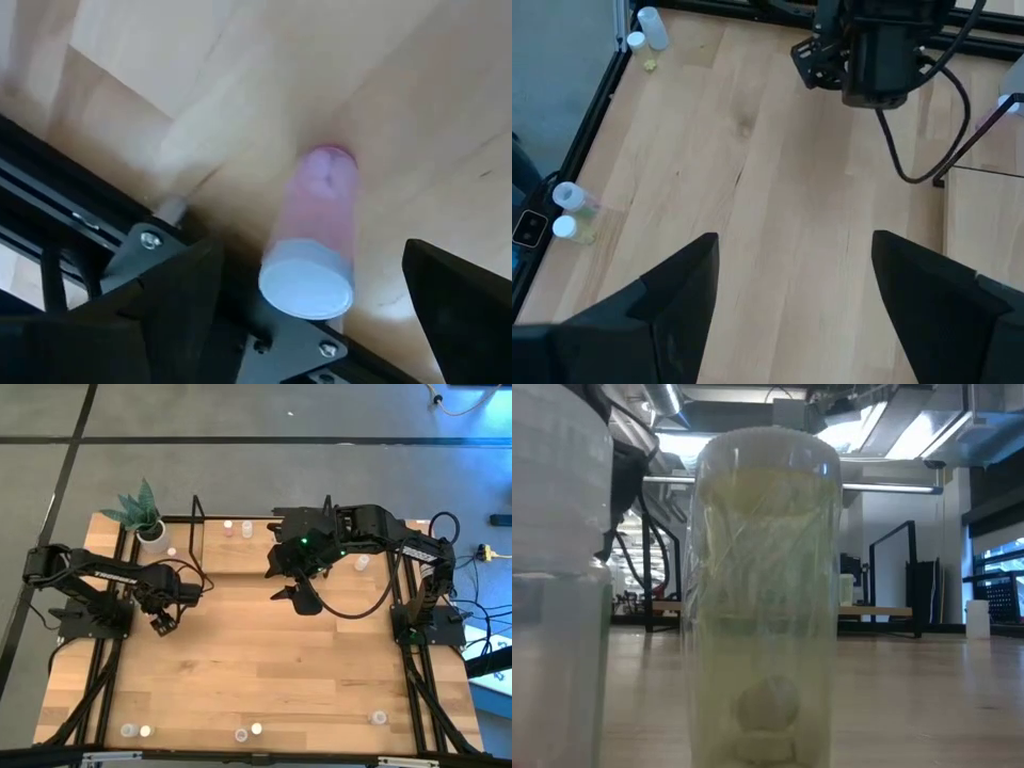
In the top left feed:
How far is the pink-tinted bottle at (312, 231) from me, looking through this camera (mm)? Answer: 99
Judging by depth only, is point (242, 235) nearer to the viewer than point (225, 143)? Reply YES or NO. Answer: NO.
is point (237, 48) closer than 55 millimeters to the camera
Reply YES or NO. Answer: NO.
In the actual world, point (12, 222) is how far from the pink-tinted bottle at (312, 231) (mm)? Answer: 186
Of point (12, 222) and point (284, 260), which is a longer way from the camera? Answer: point (12, 222)
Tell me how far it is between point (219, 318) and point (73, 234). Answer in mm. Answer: 107
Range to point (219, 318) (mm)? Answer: 165
